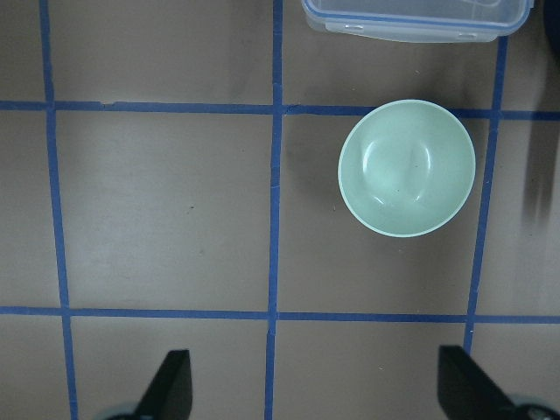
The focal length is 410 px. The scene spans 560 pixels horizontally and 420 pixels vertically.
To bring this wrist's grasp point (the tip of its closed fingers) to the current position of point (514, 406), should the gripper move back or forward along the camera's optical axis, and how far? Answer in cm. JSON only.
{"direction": "back", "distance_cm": 4.8}

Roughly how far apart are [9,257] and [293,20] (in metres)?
0.416

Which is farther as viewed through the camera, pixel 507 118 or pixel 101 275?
pixel 101 275

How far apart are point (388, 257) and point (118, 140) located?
330 mm

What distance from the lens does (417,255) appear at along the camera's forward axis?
0.471 meters

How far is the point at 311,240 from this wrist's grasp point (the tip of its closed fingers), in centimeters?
30.8

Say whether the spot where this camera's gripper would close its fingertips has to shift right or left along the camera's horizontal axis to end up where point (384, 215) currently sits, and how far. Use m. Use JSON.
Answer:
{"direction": "right", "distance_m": 0.098}

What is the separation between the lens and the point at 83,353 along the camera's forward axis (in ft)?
1.616

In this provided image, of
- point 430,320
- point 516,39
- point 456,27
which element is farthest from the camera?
point 430,320

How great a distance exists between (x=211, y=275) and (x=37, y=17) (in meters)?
0.330

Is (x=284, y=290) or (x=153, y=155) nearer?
(x=153, y=155)

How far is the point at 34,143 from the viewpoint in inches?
17.51

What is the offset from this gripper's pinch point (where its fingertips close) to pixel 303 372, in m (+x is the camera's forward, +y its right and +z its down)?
(0.338, 0.014, 0.141)

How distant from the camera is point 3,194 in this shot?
0.455 meters

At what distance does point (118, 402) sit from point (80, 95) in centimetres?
36.9

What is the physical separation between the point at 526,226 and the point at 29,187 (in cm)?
56.4

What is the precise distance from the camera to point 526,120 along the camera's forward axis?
44.3 centimetres

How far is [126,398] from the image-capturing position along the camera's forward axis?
505mm

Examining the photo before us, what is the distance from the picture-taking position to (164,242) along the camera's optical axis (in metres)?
0.466

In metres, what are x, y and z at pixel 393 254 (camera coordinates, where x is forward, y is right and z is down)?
(0.470, 0.129, 0.051)

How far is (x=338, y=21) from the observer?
13.95 inches

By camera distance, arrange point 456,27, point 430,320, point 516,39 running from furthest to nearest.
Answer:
point 430,320
point 516,39
point 456,27

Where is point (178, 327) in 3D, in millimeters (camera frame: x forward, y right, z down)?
(486, -123, 141)

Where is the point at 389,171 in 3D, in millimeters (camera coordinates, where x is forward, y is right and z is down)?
(447, 119, -43)

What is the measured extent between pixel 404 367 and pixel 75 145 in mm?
462

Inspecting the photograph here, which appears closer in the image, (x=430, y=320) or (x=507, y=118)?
(x=507, y=118)

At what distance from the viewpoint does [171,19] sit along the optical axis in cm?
42.2
